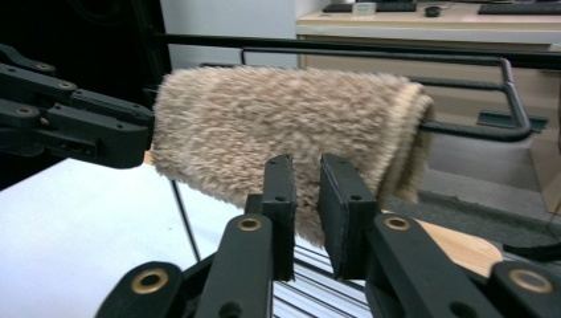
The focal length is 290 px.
1. Okay, the spot at pixel (45, 129) versus the spot at pixel (494, 212): which one's closer to the camera? Use a full sentence.
Weighing the spot at pixel (45, 129) against the spot at pixel (494, 212) for camera distance, the nearer is the spot at pixel (45, 129).
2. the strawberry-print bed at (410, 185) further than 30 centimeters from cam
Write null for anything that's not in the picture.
null
